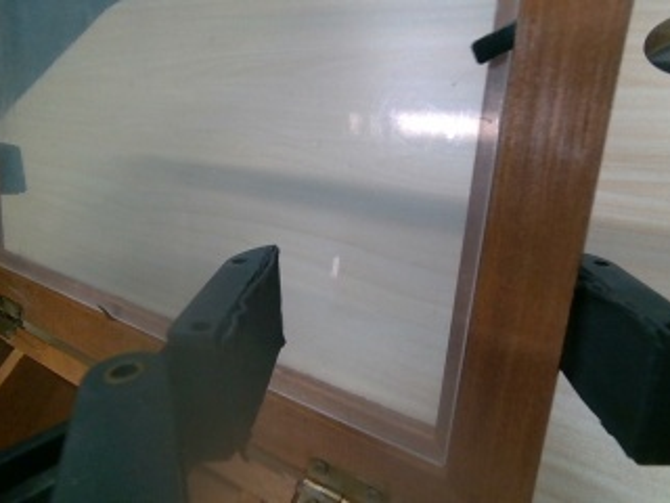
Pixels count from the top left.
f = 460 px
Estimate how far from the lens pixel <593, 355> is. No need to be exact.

It's 3 in away.

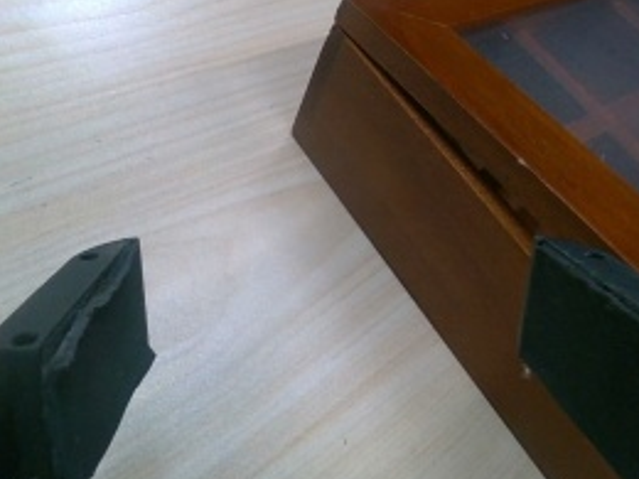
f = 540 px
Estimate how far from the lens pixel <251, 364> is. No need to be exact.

It's 6 in away.

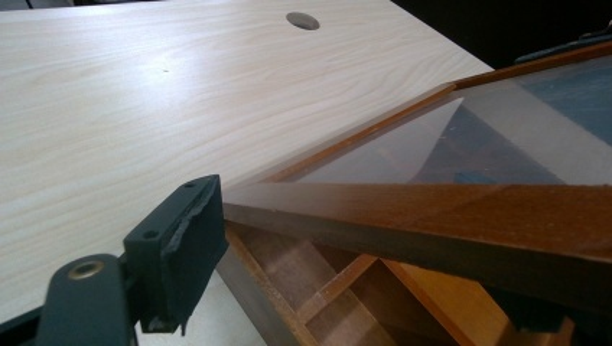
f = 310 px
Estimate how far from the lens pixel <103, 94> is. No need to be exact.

It's 10 in away.

